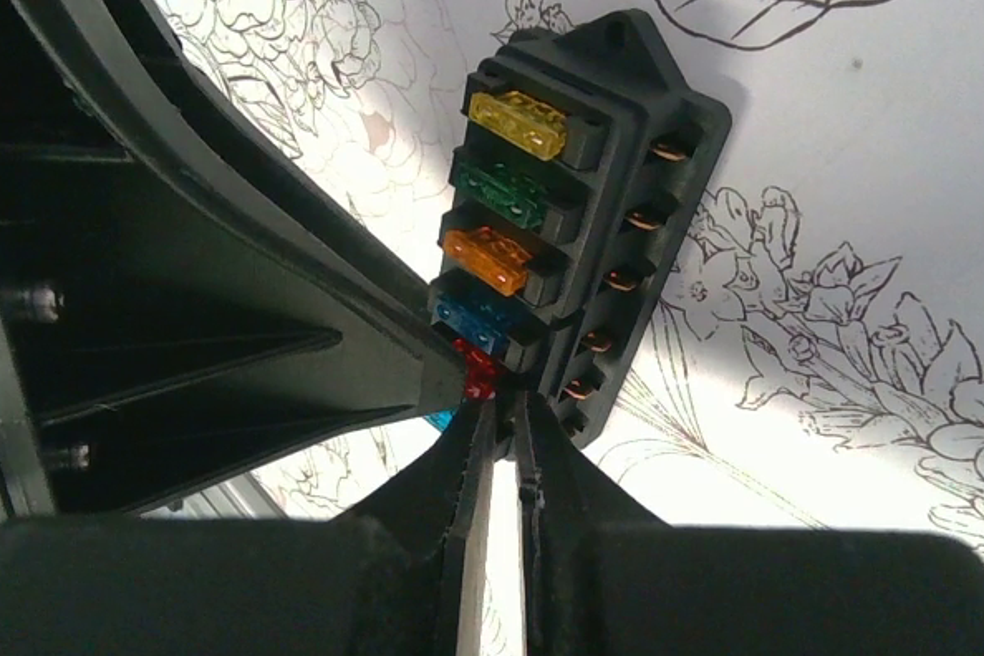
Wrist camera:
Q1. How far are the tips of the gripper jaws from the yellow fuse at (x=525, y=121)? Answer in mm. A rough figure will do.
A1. Approximately 64 millimetres

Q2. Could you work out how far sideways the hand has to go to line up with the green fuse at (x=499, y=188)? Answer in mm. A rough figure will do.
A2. Right 3 millimetres

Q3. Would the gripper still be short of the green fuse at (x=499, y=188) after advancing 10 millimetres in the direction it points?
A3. Yes

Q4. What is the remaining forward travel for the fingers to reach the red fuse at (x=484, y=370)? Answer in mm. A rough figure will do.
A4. Approximately 6 millimetres

